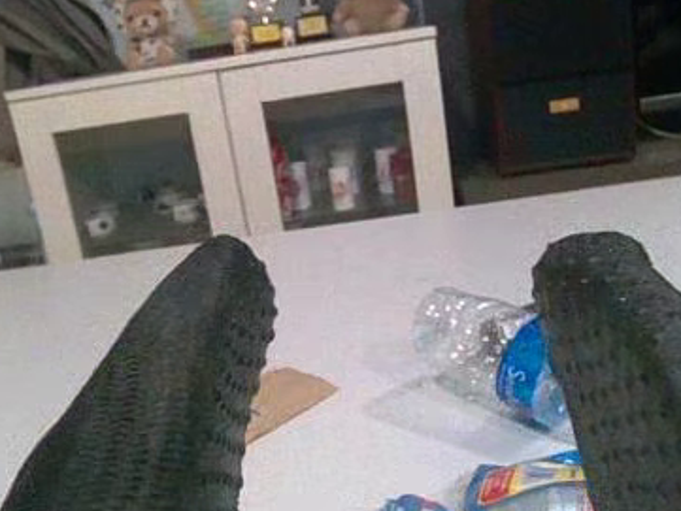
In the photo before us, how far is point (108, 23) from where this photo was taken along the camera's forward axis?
4.831 feet

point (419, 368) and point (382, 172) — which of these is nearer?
point (419, 368)

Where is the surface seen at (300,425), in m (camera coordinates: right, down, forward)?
(-0.022, 0.094, 0.428)

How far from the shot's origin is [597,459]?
8.4 centimetres

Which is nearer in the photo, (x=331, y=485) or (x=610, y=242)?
(x=610, y=242)

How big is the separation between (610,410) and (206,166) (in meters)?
1.176

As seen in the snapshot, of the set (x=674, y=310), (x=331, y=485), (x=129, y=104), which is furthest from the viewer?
(x=129, y=104)

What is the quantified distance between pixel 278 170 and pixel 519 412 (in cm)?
91.1

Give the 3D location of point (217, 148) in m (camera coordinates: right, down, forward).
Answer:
(-0.194, -0.170, 1.214)

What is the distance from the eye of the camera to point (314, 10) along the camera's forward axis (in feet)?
4.581

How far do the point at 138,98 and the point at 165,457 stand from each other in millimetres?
1196

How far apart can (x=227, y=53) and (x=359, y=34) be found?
0.247 meters

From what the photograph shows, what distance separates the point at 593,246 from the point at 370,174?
1.199 meters

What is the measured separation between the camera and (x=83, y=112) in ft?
3.921

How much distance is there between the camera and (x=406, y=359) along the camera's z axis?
1.581 ft

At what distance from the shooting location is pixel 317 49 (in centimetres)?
117.7

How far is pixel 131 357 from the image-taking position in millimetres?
72

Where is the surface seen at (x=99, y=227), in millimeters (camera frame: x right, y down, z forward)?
(-412, -47, 1308)

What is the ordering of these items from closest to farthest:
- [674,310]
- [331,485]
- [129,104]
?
[674,310] < [331,485] < [129,104]

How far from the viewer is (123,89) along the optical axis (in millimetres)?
1185

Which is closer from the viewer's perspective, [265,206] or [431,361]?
[431,361]

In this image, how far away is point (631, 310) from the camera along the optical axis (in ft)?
0.258

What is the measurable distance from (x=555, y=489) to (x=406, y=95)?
38.03 inches
